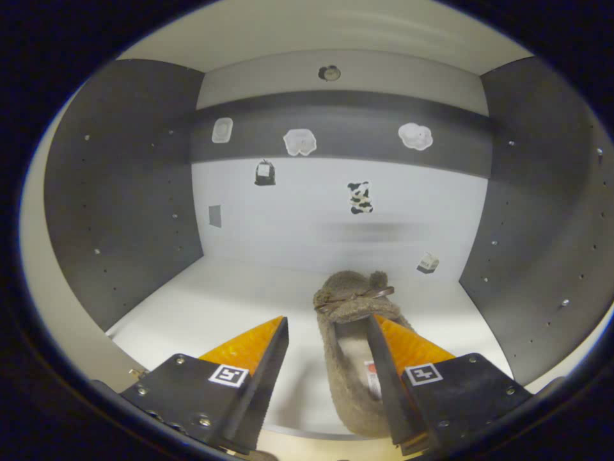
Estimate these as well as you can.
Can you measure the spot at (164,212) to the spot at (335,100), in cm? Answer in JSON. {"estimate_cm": 31.1}
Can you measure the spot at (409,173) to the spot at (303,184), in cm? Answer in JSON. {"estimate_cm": 14.8}
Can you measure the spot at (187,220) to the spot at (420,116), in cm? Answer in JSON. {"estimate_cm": 41.2}
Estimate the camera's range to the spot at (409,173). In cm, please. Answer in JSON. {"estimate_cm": 24.4}
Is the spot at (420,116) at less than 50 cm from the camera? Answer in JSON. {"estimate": true}
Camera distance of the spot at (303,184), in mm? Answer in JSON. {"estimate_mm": 282}
